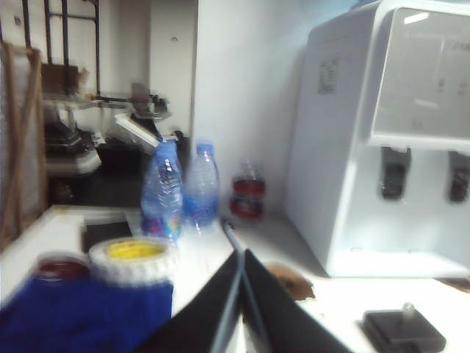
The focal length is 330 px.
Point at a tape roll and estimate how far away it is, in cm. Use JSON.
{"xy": [134, 261], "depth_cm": 43.5}
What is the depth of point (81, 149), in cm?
224.2
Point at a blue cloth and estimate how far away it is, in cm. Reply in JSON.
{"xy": [81, 315], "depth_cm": 34.0}
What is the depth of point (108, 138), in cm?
275.2
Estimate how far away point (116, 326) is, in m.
0.33
